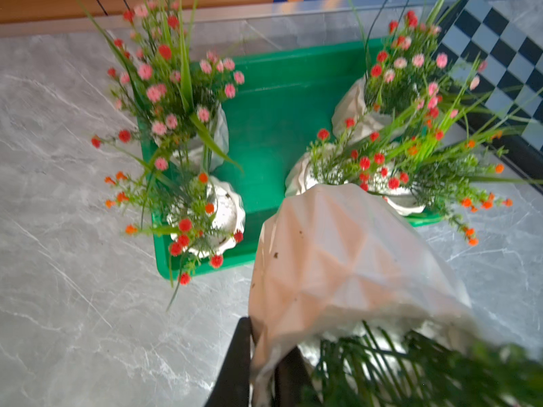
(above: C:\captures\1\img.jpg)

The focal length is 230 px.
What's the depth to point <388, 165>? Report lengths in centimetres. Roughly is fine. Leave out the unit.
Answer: 23
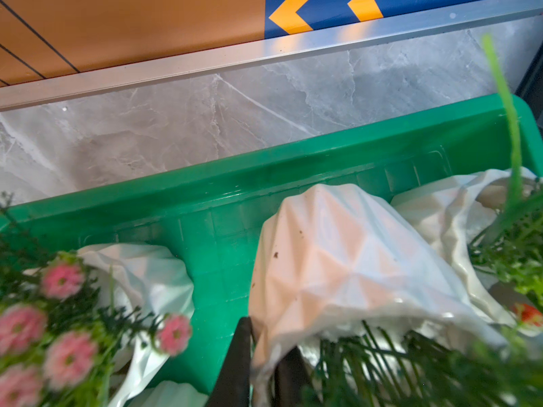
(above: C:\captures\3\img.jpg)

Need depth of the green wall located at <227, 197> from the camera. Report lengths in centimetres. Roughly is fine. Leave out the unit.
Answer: 20
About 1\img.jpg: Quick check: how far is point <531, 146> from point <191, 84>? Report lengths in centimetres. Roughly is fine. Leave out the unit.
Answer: 49
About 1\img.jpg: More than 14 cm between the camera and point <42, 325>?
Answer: Yes.
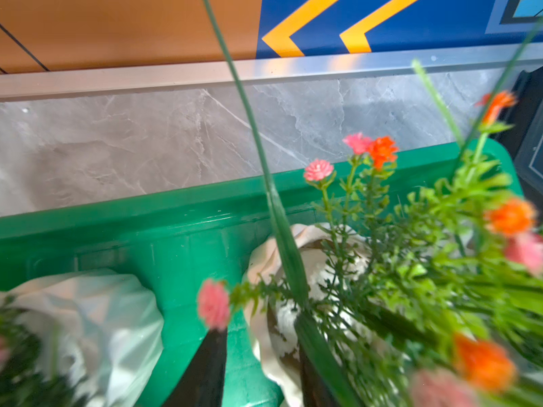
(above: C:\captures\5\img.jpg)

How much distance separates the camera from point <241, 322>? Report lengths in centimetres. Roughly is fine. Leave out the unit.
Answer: 18
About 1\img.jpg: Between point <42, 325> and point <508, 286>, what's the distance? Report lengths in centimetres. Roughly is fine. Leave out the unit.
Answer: 69
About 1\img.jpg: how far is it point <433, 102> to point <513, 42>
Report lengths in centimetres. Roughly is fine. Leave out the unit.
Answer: 32
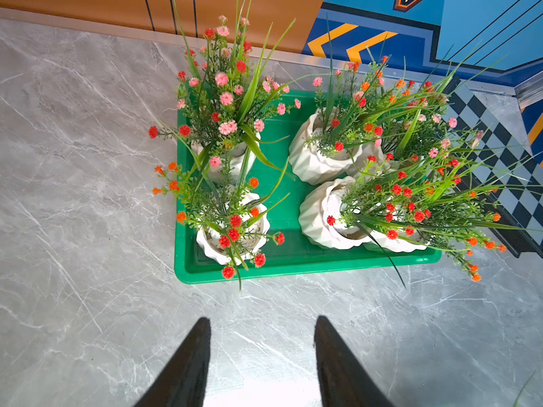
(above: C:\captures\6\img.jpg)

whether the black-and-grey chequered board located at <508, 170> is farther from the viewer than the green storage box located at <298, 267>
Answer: Yes.
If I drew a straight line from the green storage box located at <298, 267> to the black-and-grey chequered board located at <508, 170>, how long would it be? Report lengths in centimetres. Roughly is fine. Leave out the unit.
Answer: 46
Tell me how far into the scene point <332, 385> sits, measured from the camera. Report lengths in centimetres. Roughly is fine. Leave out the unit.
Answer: 8
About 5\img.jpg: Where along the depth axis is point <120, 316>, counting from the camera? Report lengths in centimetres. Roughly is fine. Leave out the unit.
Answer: 12
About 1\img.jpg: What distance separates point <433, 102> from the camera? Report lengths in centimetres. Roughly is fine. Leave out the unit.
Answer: 22
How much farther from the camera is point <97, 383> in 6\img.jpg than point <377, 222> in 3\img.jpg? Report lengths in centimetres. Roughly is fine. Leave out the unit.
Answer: 17
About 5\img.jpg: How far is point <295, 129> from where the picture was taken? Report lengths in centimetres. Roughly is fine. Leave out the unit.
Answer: 22
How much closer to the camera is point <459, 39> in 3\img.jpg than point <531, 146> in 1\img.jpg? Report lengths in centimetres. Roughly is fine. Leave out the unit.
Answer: 12
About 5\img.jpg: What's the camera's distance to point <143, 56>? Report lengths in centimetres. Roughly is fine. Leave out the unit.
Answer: 21
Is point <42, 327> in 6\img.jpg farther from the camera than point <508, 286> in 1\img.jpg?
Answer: No.
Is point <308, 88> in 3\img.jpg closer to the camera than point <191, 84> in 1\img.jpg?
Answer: No.
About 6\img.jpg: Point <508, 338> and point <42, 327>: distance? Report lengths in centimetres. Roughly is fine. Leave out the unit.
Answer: 71
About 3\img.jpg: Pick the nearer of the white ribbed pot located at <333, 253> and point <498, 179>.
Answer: white ribbed pot located at <333, 253>
